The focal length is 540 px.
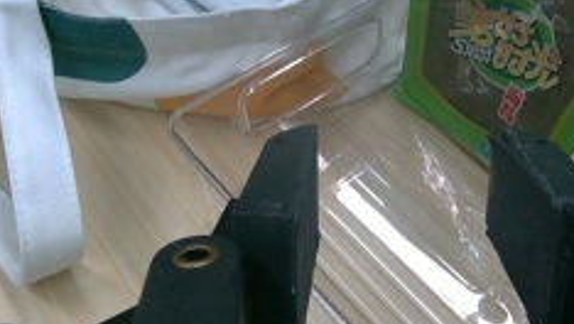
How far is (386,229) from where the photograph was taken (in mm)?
265

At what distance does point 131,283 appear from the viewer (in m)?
0.262

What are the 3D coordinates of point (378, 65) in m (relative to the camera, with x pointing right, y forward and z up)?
(0.054, 0.305, 0.057)

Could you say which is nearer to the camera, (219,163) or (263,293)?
(263,293)

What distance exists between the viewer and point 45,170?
23.6cm

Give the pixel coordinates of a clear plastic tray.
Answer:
[430,246]

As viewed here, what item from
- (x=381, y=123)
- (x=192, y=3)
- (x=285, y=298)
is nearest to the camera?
(x=285, y=298)

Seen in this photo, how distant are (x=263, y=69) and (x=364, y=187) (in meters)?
0.081

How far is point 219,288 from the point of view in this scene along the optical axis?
66 mm

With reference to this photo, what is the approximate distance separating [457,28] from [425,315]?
0.437 feet

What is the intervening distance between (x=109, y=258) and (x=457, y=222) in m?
0.171

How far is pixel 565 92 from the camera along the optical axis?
208 mm

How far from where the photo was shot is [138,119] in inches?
12.64

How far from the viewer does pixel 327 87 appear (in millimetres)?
297

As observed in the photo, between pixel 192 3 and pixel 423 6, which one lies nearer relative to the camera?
pixel 423 6

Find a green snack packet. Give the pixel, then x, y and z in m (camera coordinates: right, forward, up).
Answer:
(526, 13), at (0.097, 0.203, 0.060)

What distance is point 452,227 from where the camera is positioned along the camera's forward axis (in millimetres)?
262

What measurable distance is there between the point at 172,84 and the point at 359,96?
0.108m

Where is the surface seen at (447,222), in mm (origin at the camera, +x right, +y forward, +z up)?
(82, 264, -31)
